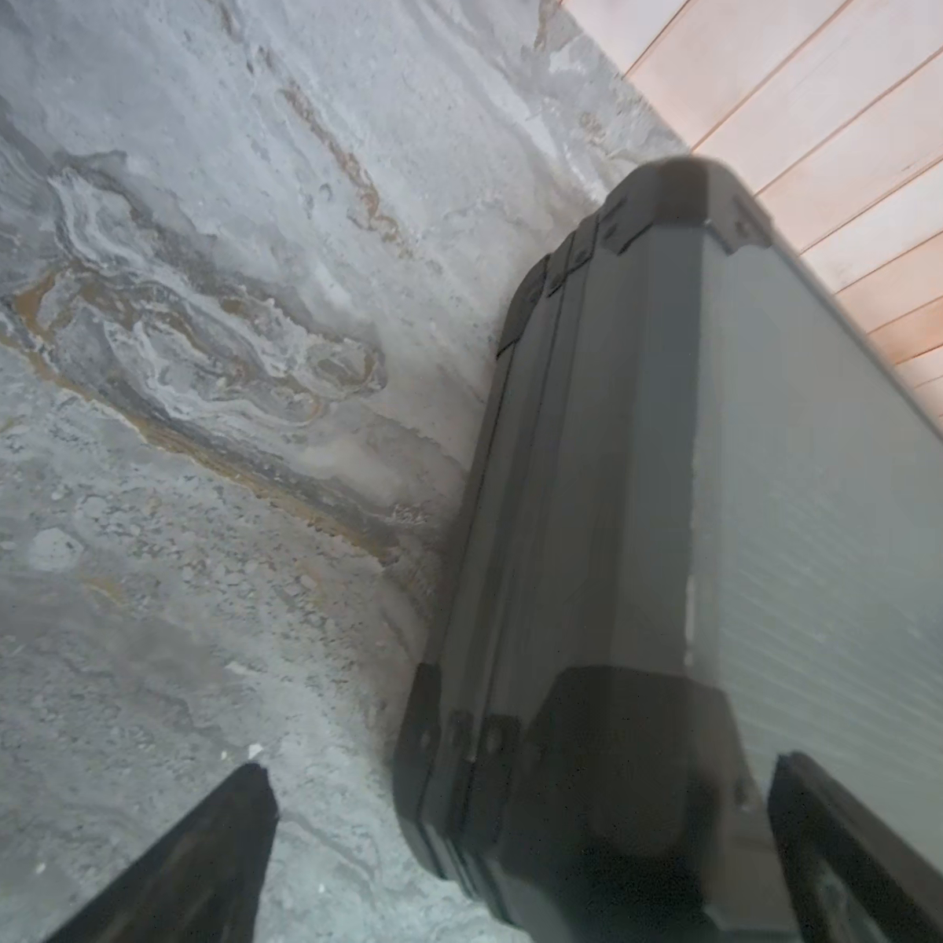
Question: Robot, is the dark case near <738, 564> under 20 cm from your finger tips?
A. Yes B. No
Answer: A

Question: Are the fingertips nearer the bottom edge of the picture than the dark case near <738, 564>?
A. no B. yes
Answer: B

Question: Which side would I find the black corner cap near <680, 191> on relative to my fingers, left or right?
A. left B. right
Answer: B

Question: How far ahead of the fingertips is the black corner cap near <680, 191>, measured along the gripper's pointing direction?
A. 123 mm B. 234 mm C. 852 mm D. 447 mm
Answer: A

